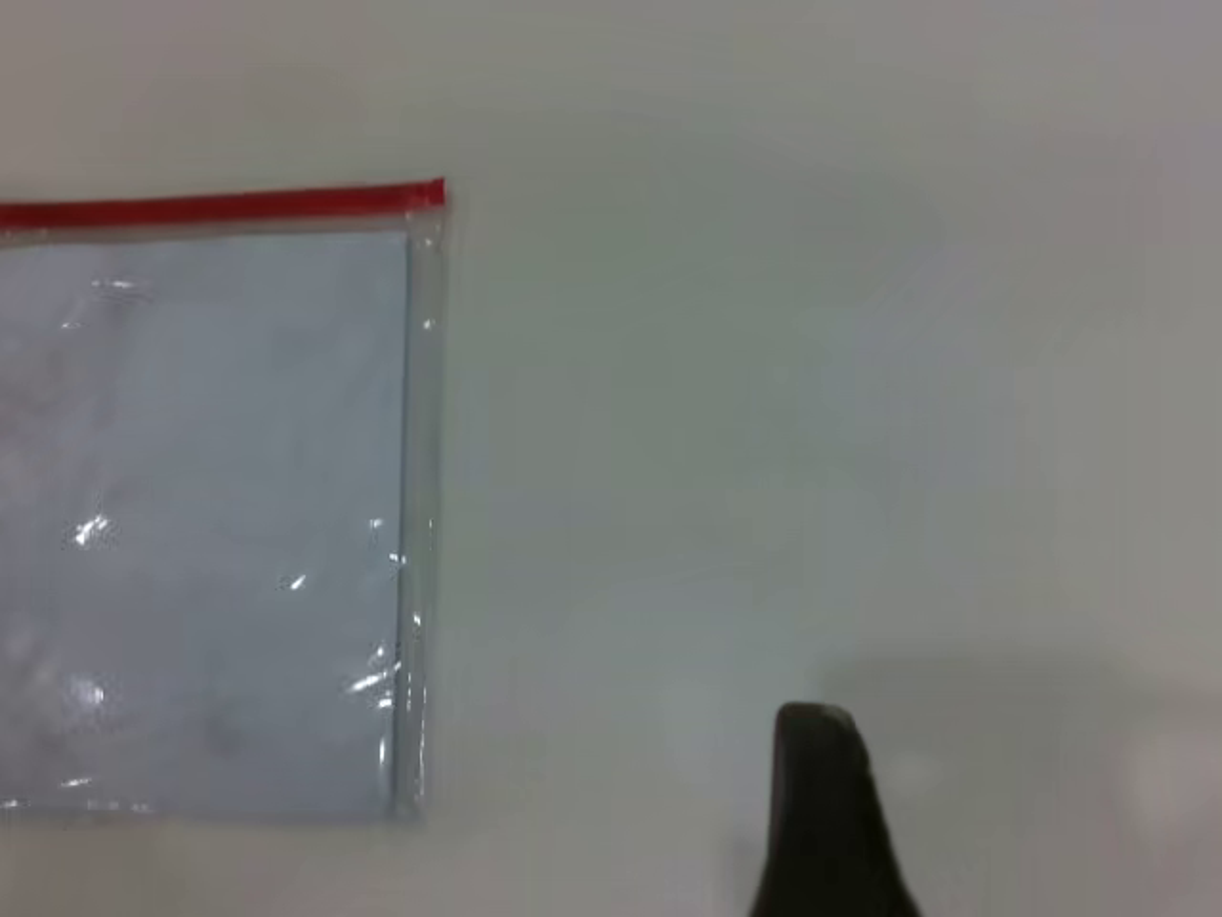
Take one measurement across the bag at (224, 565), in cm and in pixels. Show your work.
Physical span ≈ 23.8 cm
Endpoints: (224, 195), (224, 818)
Span in pixels = 818 − 195 = 623 px
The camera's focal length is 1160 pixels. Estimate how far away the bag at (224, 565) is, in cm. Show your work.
Depth = focal length × physical span / span in pixels = 1160 × 23.8 / 623 = 44.3 cm
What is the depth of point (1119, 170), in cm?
42.5
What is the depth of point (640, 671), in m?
0.408
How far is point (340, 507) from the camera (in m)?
0.434
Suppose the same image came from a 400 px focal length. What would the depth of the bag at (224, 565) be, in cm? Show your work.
Depth = focal length × physical span / span in pixels = 400 × 23.8 / 623 = 15.3 cm
